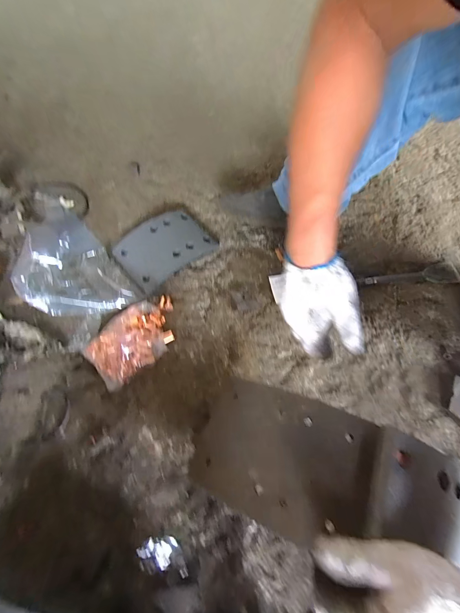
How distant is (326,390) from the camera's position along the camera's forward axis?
0.462 metres

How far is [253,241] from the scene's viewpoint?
608 millimetres

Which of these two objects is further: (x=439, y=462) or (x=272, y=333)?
(x=272, y=333)

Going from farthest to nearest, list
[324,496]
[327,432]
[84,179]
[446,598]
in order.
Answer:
[84,179] → [327,432] → [324,496] → [446,598]

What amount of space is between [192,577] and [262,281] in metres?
0.460

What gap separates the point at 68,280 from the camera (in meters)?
0.533

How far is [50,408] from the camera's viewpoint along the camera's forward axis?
1.461 feet

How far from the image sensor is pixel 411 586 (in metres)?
0.191

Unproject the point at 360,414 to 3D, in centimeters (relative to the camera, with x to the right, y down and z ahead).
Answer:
(21.2, 17.5, 44.5)

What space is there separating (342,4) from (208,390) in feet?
1.565

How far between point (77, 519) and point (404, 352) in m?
0.580

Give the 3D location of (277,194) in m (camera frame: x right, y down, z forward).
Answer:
(0.097, -0.228, 0.556)

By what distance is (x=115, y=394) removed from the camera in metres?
0.453

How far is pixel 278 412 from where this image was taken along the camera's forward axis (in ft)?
1.025

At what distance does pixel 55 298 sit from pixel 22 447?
236 millimetres

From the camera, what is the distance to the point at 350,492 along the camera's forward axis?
0.257 metres

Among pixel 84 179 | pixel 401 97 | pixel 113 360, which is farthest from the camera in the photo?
pixel 84 179

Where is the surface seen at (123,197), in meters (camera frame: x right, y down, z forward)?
(-0.257, -0.264, 0.664)

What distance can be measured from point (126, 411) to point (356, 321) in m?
0.371

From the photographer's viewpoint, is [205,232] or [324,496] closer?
[324,496]

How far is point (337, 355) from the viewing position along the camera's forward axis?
0.491m

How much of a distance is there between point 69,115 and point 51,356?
831 mm
